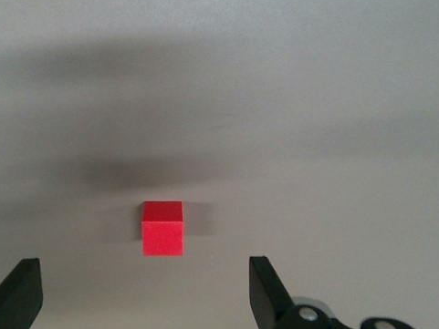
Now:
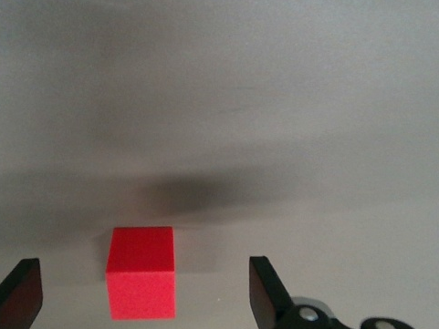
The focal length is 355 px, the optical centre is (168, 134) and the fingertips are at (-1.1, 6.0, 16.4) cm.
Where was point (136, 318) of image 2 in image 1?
[158, 255]
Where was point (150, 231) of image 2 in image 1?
[166, 203]
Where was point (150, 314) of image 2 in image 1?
[167, 253]
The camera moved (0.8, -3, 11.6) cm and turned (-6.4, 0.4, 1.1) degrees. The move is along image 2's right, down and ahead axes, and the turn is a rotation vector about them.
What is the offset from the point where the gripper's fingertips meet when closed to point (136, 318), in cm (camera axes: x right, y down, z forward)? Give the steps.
In image 1: (158, 255)
Lens distortion: small
Without the rotation = (158, 255) rotated by (6.4, -0.4, -1.1) degrees = (158, 212)
Disparity in y = 212 - 318 = -106 px
Pixels from centre = 212 - 134 = 78 px
Depth = (focal length * move down - pixels from centre * move ahead) / disparity = (355 * (-3) - 78 * 11.6) / (-106) = (-1065 - 904.8) / (-106) = -1969.8 / (-106) = 18.6 cm
Right of the camera = (x - centre x) * depth / focal length = (136 - 168) * 18.6 / 355 = -1.7 cm
Down from the camera = (y - centre y) * depth / focal length = (318 - 134) * 18.6 / 355 = 9.6 cm
From the fingertips = (right, down, depth) - fingertips = (-1.7, 9.6, 18.6) - (-1.1, 6.0, 16.4) = (-0.6, 3.6, 2.2) cm
Would closing now pinch that exact spot? no
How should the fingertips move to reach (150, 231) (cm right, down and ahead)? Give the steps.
In image 1: (166, 203)
Lens distortion: small
Without the rotation = (166, 203) rotated by (6.4, -0.4, -1.1) degrees = (164, 163)
Disparity in y = 163 - 231 = -68 px
Pixels from centre = 163 - 134 = 29 px
Depth = (focal length * move down - pixels from centre * move ahead) / disparity = (355 * (-3) - 29 * 11.6) / (-68) = (-1065 - 336.4) / (-68) = -1401.4 / (-68) = 20.6 cm
Right of the camera = (x - centre x) * depth / focal length = (150 - 168) * 20.6 / 355 = -1.0 cm
Down from the camera = (y - centre y) * depth / focal length = (231 - 134) * 20.6 / 355 = 5.6 cm
From the fingertips = (right, down, depth) - fingertips = (-1.0, 5.6, 20.6) - (-1.1, 6.0, 16.4) = (0.1, -0.4, 4.2) cm
Would closing now pinch that exact spot? no
